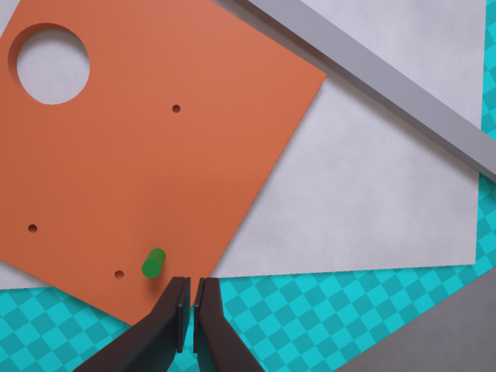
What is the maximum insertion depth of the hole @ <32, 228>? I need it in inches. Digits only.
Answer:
0.2
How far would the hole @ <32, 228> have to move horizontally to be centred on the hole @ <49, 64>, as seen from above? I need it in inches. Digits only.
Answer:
3.2
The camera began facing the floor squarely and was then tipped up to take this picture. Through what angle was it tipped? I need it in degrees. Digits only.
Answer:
9
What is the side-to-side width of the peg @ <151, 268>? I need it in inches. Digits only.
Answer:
0.3
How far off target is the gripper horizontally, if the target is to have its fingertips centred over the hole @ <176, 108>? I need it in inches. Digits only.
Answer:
2.8
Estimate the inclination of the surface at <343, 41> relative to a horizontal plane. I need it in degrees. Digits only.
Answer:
0
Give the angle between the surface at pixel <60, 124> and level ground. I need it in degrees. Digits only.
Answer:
0
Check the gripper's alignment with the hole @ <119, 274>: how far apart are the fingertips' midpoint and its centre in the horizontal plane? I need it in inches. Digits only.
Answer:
1.8
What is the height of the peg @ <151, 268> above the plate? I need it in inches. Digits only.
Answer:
0.8
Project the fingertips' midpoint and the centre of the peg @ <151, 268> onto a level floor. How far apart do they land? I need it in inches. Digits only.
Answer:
0.9
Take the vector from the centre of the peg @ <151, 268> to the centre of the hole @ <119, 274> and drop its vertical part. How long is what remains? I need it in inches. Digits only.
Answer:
0.9
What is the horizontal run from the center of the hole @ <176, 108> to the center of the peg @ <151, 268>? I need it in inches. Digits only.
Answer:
3.0
